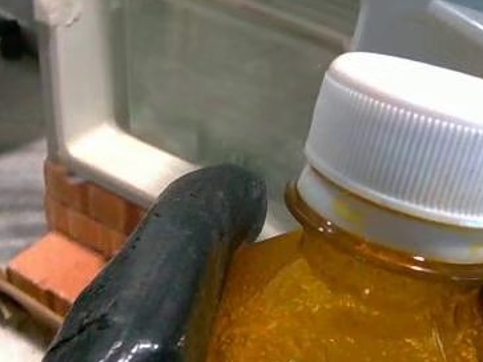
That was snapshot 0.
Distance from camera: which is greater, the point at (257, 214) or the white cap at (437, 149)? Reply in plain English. the point at (257, 214)
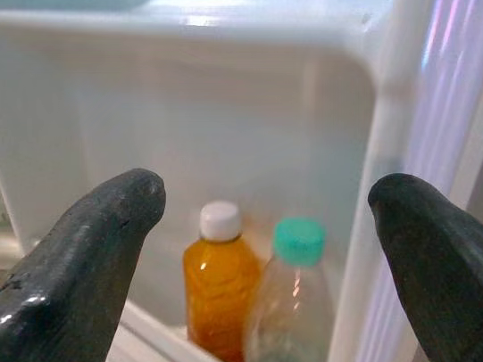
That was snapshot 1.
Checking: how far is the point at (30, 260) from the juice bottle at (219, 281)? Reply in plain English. Somewhere around 207 mm.
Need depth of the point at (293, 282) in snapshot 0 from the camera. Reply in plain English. Estimated at 72 mm.
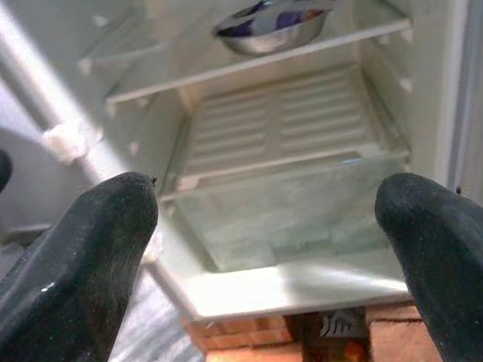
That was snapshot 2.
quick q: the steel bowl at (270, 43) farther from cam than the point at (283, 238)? no
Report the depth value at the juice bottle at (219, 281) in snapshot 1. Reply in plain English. I'd estimate 258 mm.
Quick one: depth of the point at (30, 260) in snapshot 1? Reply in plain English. I'd estimate 61 mm.
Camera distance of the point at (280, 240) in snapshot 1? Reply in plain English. I'd say 210 mm.
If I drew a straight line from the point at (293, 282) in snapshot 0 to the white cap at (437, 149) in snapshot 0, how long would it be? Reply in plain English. Best guess: 27 mm.
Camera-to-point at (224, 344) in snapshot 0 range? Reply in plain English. Looks like 71 mm.
